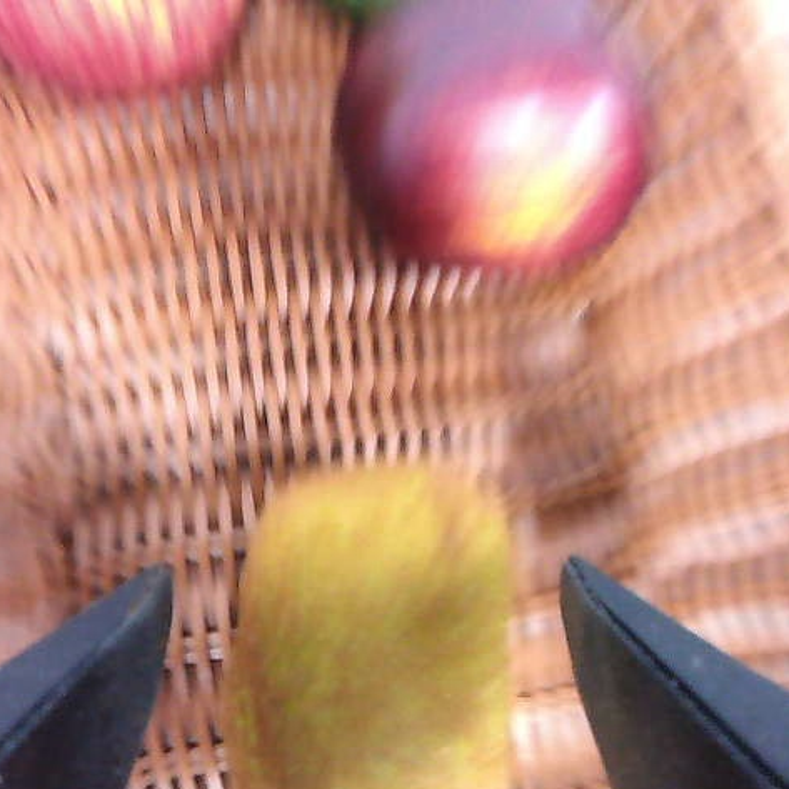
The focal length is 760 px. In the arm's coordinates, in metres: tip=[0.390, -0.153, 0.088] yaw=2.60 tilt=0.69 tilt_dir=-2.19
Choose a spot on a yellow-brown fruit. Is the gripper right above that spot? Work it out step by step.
Yellow-brown fruit: pixel (374, 634)
Going straight down, the gripper lands at: (374, 585)
Gap right in the picture ≈ 0.000 m
Gap up in the picture ≈ -0.008 m
Picture right, in the arm's axes = (cos(yaw), sin(yaw)) = (cos(2.60), sin(2.60)) = (-0.857, 0.516)
Picture up, in the arm's axes = (-sin(yaw), cos(yaw)) = (-0.516, -0.857)
Move = gap right × picture right + gap up × picture up = 0.000 × (-0.857, 0.516) + (-0.008) × (-0.516, -0.857) = (0.004, 0.007) m
New position = tip + move = (0.390, -0.153) + (0.004, 0.007) = (0.394, -0.146) m
Length of the move = √(0.004² + 0.007²) = 0.008 m
Lined up (within 0.02 m)? 0.008 < 0.02, so yes
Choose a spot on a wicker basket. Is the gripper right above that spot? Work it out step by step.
Wicker basket: pixel (159, 369)
Going straight down, the gripper lands at: (374, 585)
Gap right in the picture ≈ -0.048 m
Gap up in the picture ≈ 0.055 m
Picture right, in the arm's axes = (cos(yaw), sin(yaw)) = (cos(2.60), sin(2.60)) = (-0.857, 0.516)
Picture up, in the arm's axes = (-sin(yaw), cos(yaw)) = (-0.516, -0.857)
Move = gap right × picture right + gap up × picture up = -0.048 × (-0.857, 0.516) + 0.055 × (-0.516, -0.857) = (0.013, -0.072) m
New position = tip + move = (0.390, -0.153) + (0.013, -0.072) = (0.403, -0.225) m
Length of the move = √(0.013² + (-0.072)²) = 0.073 m
Lined up (within 0.02 m)? 0.073 ≥ 0.02, so no
